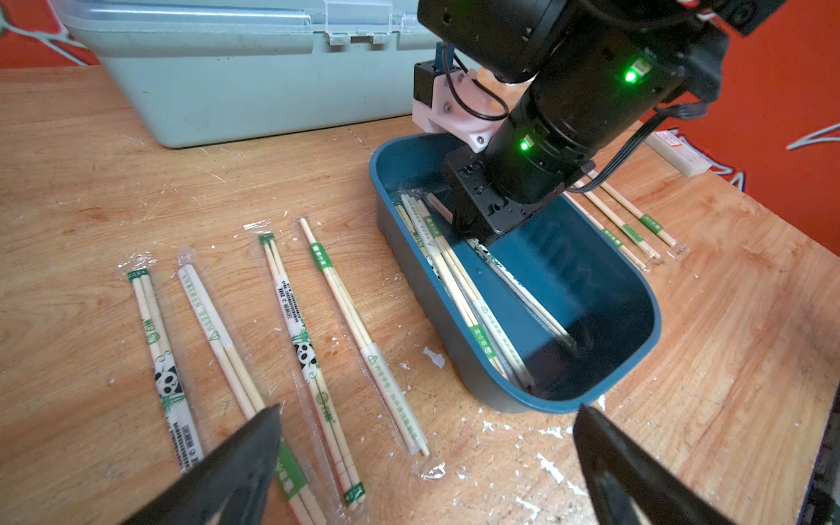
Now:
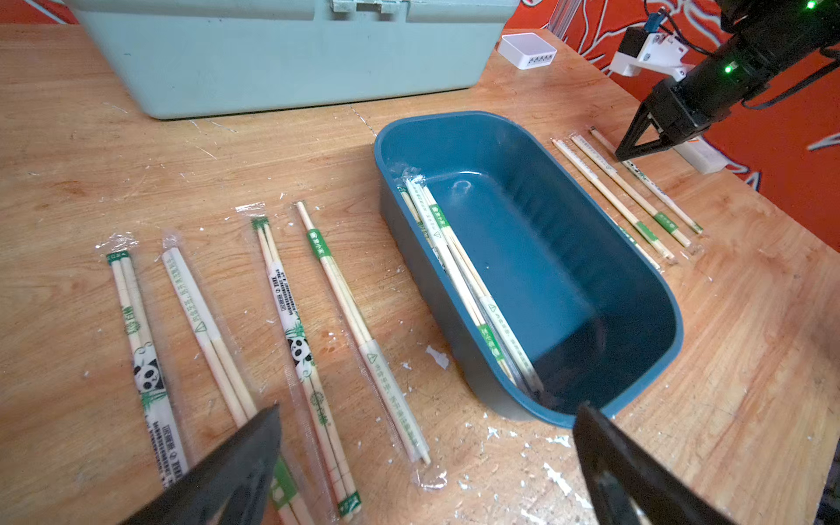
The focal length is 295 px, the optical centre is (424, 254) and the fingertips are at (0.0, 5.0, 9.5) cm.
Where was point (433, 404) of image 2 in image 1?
[431, 400]
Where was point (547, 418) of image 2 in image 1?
[540, 410]
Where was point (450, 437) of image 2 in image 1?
[448, 431]
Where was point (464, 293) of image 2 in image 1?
[458, 297]
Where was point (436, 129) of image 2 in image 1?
[427, 146]
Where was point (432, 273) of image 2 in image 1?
[426, 279]
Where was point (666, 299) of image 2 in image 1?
[645, 294]
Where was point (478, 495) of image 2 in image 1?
[475, 485]
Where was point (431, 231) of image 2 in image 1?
[425, 241]
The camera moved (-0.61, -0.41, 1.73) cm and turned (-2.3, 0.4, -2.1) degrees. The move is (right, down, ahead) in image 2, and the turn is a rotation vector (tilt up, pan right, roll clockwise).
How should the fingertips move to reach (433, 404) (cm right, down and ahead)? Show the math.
Match in image 1: (431, 400)
Lens distortion: small
With the camera's turn undone = (431, 400) rotated by (2.3, -0.4, 2.1) degrees = (424, 386)
Shift in y = 386 - 404 = -18 px
Pixels from centre = 386 - 254 = 132 px
Depth = (focal length * move down - pixels from centre * move ahead) / shift = (295 * (-0.41) - 132 * 1.73) / (-18) = (-120.95 - 228.36) / (-18) = -349.31 / (-18) = 19.4 cm
Right of the camera ~ 0.6 cm
Down from the camera ~ 9.2 cm
Offset = (right, down, depth) - fingertips = (0.6, 9.2, 19.4) - (0.0, 5.0, 9.5) = (0.6, 4.2, 9.9) cm
Would closing now pinch that exact spot? no
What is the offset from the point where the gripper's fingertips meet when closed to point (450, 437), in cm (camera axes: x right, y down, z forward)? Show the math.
Match in image 1: (448, 431)
Lens distortion: small
With the camera's turn undone = (448, 431) rotated by (2.3, -0.4, 2.1) degrees = (439, 416)
Shift in y = 416 - 437 = -21 px
Pixels from centre = 416 - 254 = 162 px
Depth = (focal length * move down - pixels from centre * move ahead) / shift = (295 * (-0.41) - 162 * 1.73) / (-21) = (-120.95 - 280.26) / (-21) = -401.21 / (-21) = 19.1 cm
Right of the camera ~ 1.7 cm
Down from the camera ~ 11.2 cm
Offset = (right, down, depth) - fingertips = (1.7, 11.2, 19.1) - (0.0, 5.0, 9.5) = (1.7, 6.2, 9.6) cm
Would closing now pinch that exact spot? no
